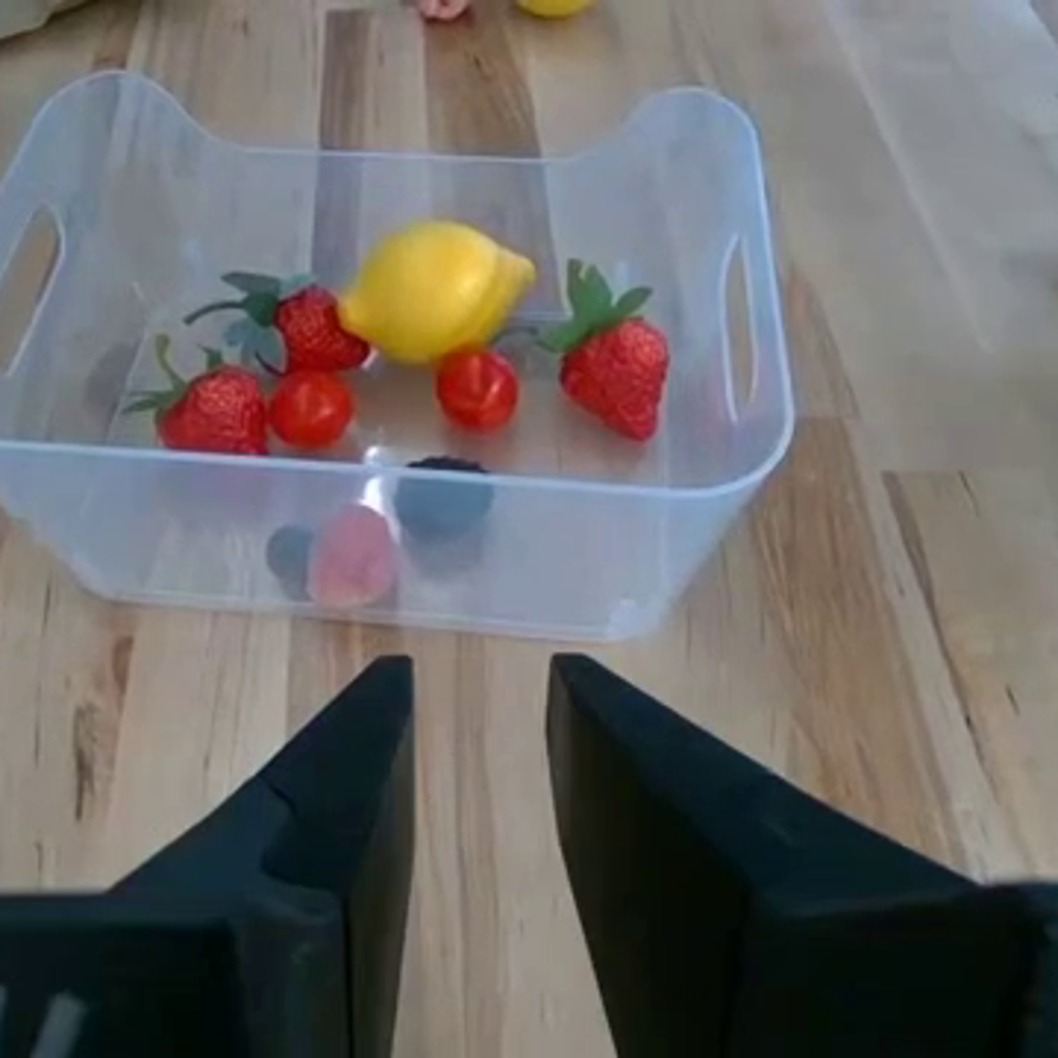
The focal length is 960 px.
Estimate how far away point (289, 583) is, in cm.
25.6
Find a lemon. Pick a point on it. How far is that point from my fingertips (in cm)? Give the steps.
Where the fingertips would meet: pixel (496, 696), depth ≈ 10.9 cm
Lemon: pixel (433, 289), depth ≈ 27.6 cm
Ahead = object depth - fingertip depth = 27.6 - 10.9 = 16.7 cm
Right of the fingertips ≈ -0.2 cm
Down from the fingertips ≈ -8.9 cm
Total distance = √(ahead² + right² + down²) = √(16.7² + (-0.2)² + (-8.9)²) = 18.9 cm
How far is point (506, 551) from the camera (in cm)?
22.8
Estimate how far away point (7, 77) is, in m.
0.416
